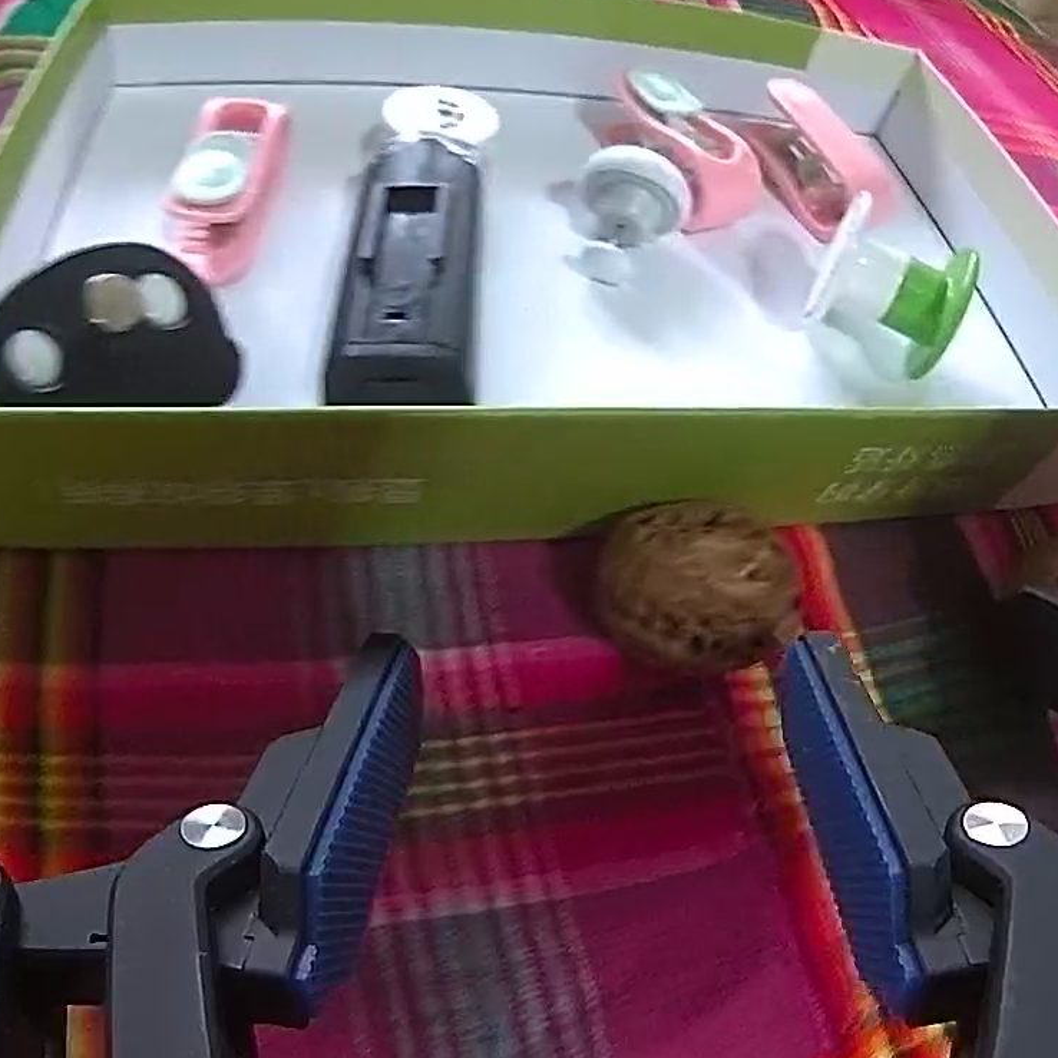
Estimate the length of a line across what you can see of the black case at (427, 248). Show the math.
Real span ≈ 2.5 cm
Edges: (349, 242), (481, 253)
Apparent span = √((481 - 349)² + (253 - 242)²) = 132 px
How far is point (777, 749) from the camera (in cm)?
13.6
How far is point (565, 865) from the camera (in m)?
0.117
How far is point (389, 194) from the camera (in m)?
0.165
